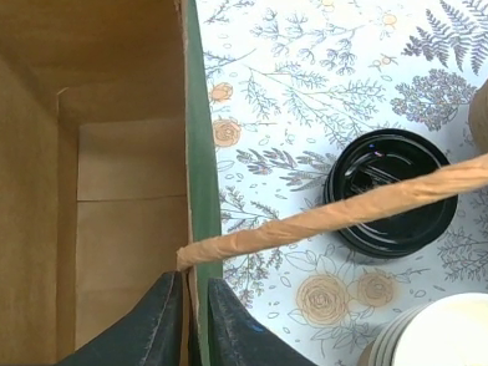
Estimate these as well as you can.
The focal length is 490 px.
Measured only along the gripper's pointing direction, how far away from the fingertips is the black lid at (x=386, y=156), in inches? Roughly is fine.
7
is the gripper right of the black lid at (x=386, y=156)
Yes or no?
no
